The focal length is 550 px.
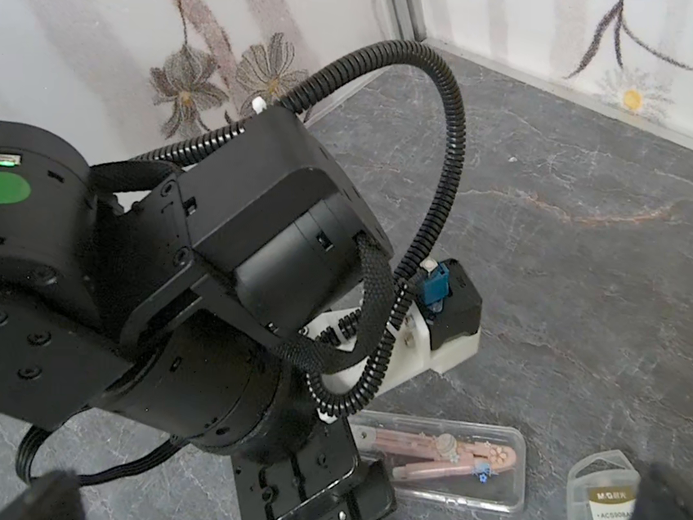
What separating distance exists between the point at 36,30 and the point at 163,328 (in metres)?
0.459

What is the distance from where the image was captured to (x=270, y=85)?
26.52 inches

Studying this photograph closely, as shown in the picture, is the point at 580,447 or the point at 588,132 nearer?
the point at 580,447

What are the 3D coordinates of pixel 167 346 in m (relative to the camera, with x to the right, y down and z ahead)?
(-0.059, 0.025, 0.186)

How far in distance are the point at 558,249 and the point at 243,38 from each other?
0.411 meters

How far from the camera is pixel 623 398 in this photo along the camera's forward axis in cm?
37.6

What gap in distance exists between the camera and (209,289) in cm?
17.5

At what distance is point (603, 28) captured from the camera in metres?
0.507

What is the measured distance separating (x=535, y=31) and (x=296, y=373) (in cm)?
48.3

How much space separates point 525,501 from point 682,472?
0.303ft

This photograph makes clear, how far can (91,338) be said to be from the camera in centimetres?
16.7

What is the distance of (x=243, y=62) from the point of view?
0.637 m

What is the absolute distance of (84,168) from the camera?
0.192 metres

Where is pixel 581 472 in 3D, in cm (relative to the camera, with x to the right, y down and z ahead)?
(14.4, 11.9, 35.6)

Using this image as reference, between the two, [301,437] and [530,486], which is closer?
[301,437]

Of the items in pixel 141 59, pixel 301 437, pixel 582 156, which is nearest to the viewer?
pixel 301 437

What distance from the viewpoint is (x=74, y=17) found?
51.4 cm

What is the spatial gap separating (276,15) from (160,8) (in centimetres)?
13.8

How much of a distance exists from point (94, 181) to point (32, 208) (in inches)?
1.42

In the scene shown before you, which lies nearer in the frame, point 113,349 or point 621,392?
point 113,349

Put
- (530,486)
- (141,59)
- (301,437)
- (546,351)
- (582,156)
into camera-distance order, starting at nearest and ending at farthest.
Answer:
1. (301,437)
2. (530,486)
3. (546,351)
4. (582,156)
5. (141,59)

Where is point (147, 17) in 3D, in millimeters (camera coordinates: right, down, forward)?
(-208, -237, 551)

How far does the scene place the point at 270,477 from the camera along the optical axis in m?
0.266
